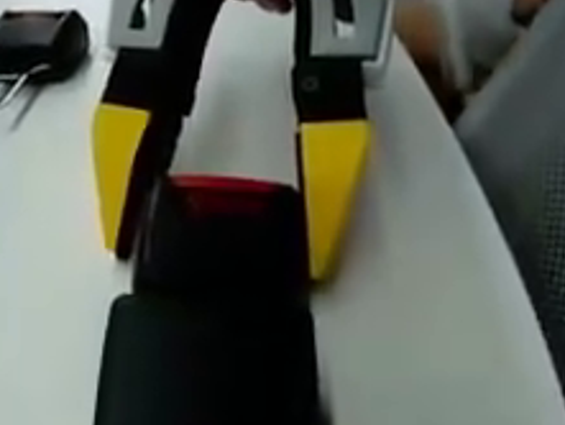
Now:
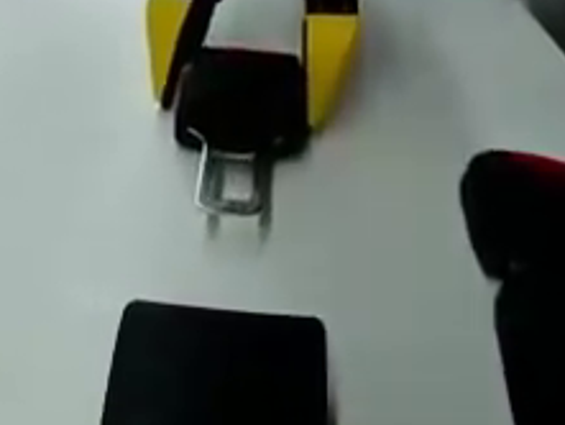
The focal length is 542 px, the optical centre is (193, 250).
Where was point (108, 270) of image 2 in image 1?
out of view
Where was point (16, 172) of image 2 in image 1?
out of view
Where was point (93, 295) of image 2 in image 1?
out of view
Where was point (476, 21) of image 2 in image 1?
hidden
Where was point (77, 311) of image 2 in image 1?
out of view
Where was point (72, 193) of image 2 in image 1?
out of view
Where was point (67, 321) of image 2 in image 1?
out of view
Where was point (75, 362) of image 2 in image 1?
out of view
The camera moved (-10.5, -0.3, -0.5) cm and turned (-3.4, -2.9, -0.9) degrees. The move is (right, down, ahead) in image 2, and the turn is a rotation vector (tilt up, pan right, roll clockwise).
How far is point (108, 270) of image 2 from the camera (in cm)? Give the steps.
In image 1: out of view, so can't triangulate
Depth by eye: about 17.9 cm
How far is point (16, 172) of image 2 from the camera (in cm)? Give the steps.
In image 1: out of view, so can't triangulate
Depth by eye: about 21.1 cm
